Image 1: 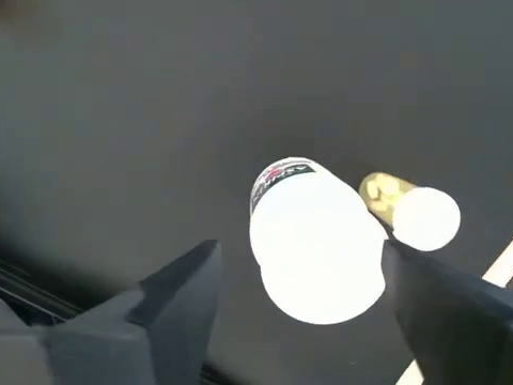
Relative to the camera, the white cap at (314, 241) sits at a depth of 0.11 meters.
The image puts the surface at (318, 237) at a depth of 0.11 meters.
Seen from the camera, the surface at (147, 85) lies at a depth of 0.18 meters.
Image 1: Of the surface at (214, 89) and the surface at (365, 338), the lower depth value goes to the surface at (214, 89).
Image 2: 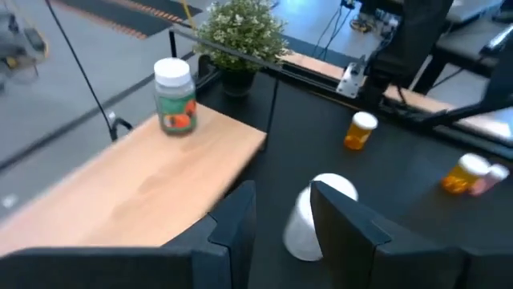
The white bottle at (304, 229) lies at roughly 0.32 meters from the camera.
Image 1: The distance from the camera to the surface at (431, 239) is 0.15 meters.
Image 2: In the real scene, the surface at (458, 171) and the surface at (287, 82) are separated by 0.43 meters, point to point.
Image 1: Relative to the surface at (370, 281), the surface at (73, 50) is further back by 0.07 meters.
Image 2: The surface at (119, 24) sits 2.65 meters from the camera.
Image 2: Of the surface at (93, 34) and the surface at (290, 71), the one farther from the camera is the surface at (93, 34).
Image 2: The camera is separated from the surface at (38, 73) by 1.95 meters.
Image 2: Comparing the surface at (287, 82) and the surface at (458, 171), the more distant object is the surface at (287, 82).
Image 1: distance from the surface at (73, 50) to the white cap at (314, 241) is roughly 0.16 meters
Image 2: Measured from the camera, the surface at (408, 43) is 0.52 meters away.
